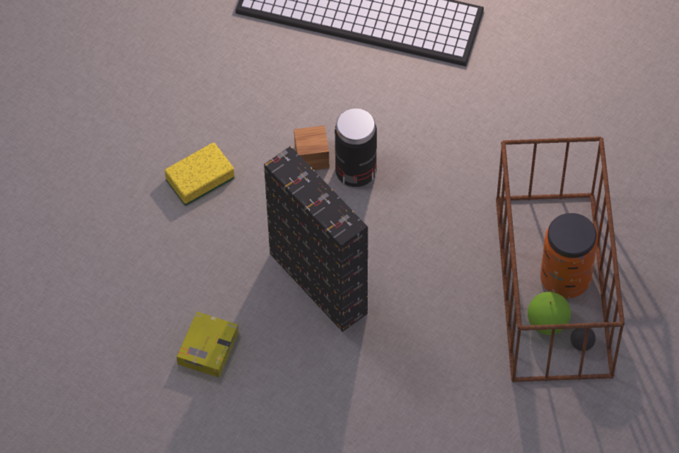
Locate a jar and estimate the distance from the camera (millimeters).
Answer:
(356, 147), 4049 millimeters

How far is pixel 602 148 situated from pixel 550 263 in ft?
0.688

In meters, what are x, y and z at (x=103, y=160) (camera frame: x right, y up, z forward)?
(-0.415, 0.116, 4.196)

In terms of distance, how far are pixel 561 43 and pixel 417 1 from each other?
273 mm

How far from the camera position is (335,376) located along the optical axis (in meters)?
3.974

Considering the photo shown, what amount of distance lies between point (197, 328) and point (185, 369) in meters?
0.071

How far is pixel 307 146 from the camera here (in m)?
4.142

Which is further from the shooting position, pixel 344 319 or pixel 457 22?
pixel 457 22

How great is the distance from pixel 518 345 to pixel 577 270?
192 mm

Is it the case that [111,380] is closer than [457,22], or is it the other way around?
[111,380]

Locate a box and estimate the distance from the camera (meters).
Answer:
(207, 344), 3.974 meters

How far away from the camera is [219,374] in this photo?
396.7 cm

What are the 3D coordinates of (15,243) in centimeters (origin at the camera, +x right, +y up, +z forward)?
(-55.9, -2.9, 411.1)

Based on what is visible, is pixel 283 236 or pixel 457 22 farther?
pixel 457 22

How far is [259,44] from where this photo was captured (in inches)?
170.12

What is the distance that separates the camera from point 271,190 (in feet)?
12.776

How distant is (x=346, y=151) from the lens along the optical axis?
406.5 centimetres

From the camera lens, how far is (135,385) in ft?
13.020

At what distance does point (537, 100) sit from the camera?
13.956 ft
